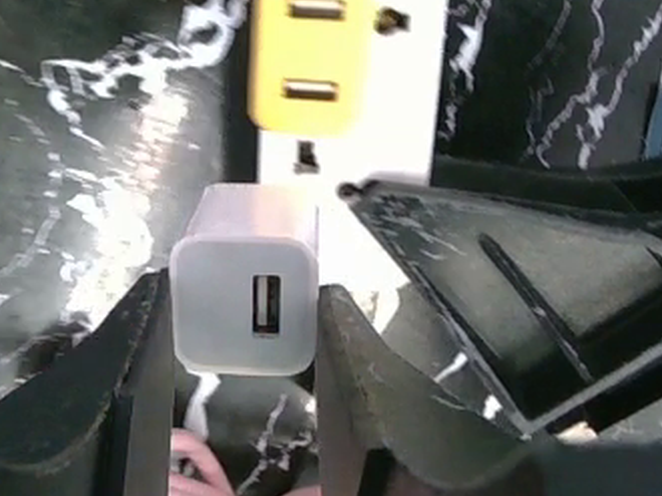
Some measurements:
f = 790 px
Depth reading at the white plug, in centimeters?
13.7
Let me know the length of the white plug. Measure in centimeters.
3.7
How broad is the white plug, in centimeters?
2.6
